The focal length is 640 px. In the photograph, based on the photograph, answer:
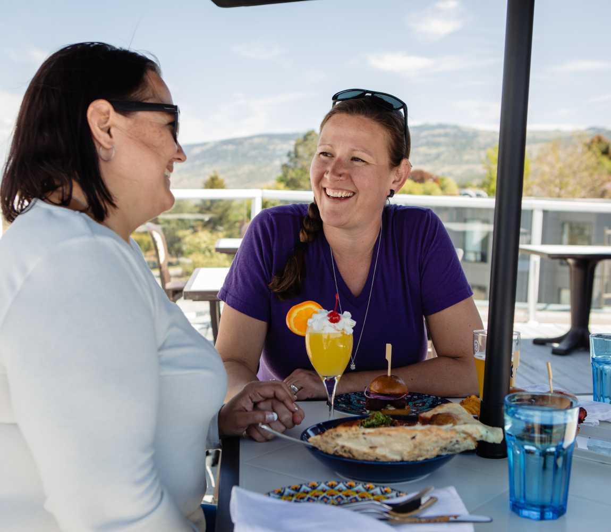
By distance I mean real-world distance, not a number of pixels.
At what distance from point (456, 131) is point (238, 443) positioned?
18378mm

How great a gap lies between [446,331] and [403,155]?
625mm

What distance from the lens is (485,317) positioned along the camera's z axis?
7062 millimetres

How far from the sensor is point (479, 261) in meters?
6.99

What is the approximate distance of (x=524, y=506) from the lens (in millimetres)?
1033

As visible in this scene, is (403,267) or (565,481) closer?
(565,481)

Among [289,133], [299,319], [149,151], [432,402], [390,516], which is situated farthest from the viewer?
[289,133]

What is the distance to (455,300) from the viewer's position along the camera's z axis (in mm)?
2086

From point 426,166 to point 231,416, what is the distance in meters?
17.3

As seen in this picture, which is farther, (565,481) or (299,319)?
(299,319)

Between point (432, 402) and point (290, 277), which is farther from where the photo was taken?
point (290, 277)

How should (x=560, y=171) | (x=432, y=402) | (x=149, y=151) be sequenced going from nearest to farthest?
1. (x=149, y=151)
2. (x=432, y=402)
3. (x=560, y=171)

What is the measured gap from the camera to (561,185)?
53.3 ft

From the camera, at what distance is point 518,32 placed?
1165 mm

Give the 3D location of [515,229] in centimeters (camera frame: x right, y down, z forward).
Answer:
(39, -7, 118)

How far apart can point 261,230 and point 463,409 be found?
3.58 ft

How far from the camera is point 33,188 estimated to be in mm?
1157

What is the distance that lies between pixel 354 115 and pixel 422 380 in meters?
0.88

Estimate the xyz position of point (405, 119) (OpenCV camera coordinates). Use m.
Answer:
(0.35, -0.51, 2.25)

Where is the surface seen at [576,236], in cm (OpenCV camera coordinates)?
(306, -33, 727)

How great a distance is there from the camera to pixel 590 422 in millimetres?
1471

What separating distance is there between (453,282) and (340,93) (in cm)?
74

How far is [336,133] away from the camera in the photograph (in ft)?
6.98
